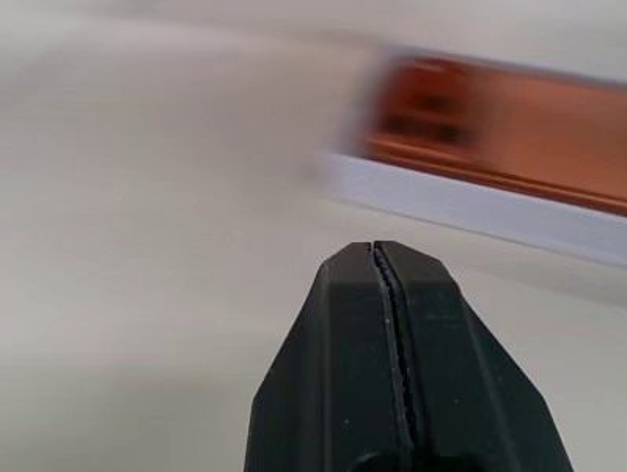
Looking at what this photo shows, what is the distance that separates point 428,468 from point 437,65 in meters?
0.217

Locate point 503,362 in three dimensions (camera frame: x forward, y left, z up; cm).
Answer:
(6.8, -2.1, -1.4)

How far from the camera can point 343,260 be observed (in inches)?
3.33

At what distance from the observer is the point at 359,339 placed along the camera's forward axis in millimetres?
69

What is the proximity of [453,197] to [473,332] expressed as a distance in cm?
14.5

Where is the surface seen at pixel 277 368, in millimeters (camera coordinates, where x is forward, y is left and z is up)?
(72, 4, -15)

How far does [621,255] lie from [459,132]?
6.7 centimetres

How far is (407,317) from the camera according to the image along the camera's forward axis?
7.1 centimetres

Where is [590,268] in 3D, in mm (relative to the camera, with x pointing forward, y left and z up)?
(201, -90, -10)

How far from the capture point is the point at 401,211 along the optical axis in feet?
0.718

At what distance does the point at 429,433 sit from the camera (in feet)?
0.196

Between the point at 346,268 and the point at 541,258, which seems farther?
the point at 541,258

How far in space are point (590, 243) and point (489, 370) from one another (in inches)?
6.03

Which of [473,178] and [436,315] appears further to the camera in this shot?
[473,178]

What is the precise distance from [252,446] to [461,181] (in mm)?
158

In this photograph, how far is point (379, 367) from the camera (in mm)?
66

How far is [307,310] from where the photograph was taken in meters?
0.079

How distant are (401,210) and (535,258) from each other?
47 mm

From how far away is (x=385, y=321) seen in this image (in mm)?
71

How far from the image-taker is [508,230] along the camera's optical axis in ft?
0.684
